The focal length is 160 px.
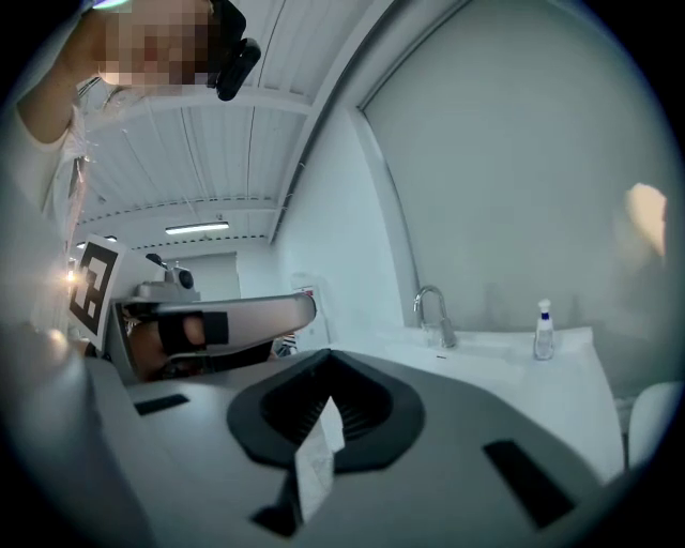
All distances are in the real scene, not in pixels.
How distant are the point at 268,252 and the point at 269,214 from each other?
121.9 centimetres

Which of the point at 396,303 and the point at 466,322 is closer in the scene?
the point at 466,322

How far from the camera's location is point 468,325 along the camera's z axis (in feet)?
2.027

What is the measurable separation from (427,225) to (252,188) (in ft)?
8.722

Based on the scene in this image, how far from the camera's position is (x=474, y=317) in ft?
1.949

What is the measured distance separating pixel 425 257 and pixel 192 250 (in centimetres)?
478.9

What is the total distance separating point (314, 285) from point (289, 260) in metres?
1.380

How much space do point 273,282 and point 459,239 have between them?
4004 mm

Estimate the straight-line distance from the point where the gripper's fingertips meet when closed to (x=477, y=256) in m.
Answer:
0.802

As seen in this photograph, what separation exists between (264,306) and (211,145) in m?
2.366

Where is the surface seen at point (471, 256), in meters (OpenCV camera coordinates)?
(0.617, -0.069, 0.602)

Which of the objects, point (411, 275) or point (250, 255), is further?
point (250, 255)

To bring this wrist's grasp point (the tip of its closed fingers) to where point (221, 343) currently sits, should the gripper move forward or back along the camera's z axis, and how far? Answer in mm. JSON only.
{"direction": "back", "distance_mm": 30}

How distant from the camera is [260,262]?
3.997 meters

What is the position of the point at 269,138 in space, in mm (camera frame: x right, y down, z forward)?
(-778, -1569, 1500)

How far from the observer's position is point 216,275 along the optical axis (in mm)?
3512

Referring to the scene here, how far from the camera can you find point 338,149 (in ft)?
3.909

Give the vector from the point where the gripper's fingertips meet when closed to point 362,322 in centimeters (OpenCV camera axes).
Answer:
(20.7, 32.6, 104.7)

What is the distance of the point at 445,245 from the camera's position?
0.708 meters

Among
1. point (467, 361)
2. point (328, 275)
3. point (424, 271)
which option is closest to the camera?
point (467, 361)

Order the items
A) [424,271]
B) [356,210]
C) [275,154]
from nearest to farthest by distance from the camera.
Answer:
[424,271] < [356,210] < [275,154]

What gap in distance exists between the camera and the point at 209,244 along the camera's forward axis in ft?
11.395

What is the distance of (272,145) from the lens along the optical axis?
160.7 centimetres

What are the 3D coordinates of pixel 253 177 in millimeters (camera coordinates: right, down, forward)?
(-1230, -1418, 2063)

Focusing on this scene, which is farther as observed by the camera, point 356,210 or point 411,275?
point 356,210

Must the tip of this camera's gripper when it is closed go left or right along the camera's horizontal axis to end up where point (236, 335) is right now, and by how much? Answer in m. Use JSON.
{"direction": "left", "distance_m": 0.049}

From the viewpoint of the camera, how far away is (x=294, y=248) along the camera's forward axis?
256.3cm
